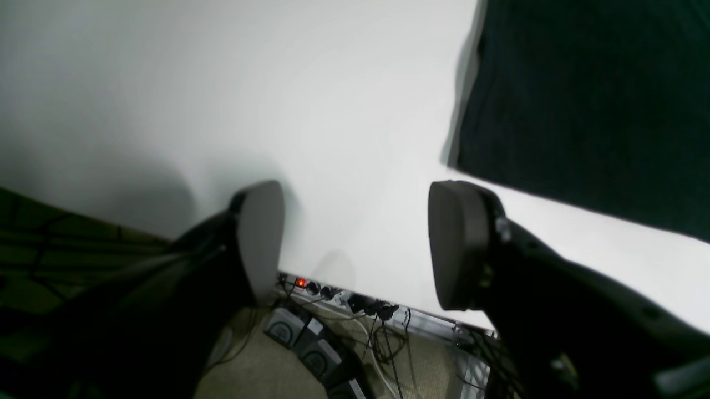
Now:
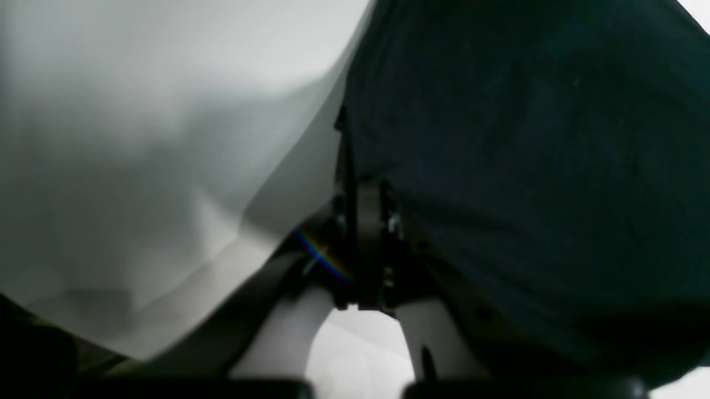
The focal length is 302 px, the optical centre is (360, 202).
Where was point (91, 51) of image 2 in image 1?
[201, 45]
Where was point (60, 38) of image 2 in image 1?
[176, 40]
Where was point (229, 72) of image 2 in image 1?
[310, 40]
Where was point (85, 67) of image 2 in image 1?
[199, 59]
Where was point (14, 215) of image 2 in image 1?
[164, 187]
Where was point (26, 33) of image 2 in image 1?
[152, 40]
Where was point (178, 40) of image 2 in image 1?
[265, 22]
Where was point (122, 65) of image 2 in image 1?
[226, 52]
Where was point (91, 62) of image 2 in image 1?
[202, 54]
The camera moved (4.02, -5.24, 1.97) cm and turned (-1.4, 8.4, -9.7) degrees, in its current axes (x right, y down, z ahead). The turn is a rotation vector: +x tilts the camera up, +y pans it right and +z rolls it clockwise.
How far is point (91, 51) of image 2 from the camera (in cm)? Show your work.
Same point in image 1: (201, 45)
Lens distortion: small
With the camera's turn undone = (201, 45) rotated by (1.4, -8.4, 9.7) degrees = (170, -10)
Disparity in x = 170 − 91 = 79 px
Pixels from centre = 170 − 360 = -190 px
Depth = (focal length × move right − pixels from centre × move ahead) / disparity = (302 × 4.02 − (-190) × 1.97) / 79 = (1214.04 − (-374.3)) / 79 = 1588.34 / 79 = 20.1 cm
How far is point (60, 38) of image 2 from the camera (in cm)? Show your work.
Same point in image 1: (176, 40)
Lens distortion: too large to triangulate
Depth ≈ 18.8 cm
